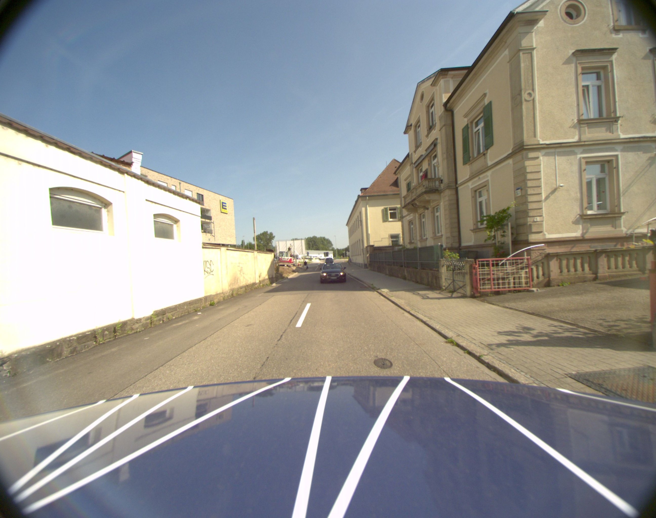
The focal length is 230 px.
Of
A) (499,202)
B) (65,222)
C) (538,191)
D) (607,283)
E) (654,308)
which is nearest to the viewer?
(654,308)

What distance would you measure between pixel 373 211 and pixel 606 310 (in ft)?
83.7

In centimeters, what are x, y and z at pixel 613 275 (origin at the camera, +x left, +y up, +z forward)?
(-872, -43, 708)

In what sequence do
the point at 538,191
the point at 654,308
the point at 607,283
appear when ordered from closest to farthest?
the point at 654,308, the point at 607,283, the point at 538,191

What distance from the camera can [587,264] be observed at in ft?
23.3

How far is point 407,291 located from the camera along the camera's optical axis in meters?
10.0

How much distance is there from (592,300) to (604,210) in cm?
635

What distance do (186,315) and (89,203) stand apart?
406 cm

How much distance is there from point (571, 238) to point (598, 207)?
1763 mm

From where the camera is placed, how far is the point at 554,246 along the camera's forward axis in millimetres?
8892

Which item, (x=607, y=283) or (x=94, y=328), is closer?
(x=94, y=328)

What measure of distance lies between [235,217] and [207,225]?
11141mm

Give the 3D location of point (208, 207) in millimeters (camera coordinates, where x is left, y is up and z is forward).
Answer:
(27473, 12221, 52273)

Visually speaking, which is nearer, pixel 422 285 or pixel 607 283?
pixel 607 283

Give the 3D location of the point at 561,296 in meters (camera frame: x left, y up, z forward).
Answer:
(-6.45, -0.97, 6.40)

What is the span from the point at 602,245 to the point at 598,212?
1336 mm

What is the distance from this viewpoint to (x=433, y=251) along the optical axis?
396 inches

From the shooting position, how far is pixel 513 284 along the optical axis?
748 cm

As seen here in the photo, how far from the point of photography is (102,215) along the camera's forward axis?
5233mm

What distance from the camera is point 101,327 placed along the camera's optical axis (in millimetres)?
4964

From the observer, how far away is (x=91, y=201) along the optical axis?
4.90 m

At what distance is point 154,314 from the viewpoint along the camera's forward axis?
6.42 metres
